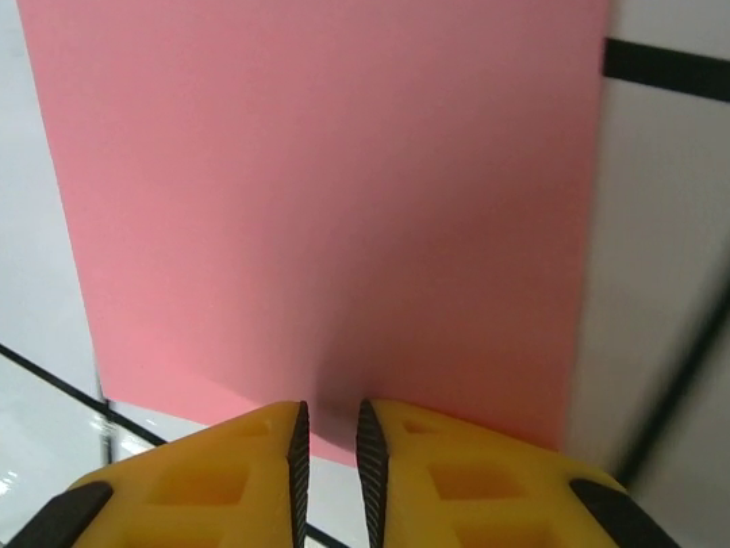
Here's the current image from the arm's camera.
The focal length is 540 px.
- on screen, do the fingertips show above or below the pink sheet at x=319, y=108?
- below
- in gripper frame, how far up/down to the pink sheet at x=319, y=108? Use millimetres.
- up 54 mm
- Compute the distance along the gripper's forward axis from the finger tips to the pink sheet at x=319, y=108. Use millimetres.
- around 7 mm
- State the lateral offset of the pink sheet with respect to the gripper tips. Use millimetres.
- left 3 mm
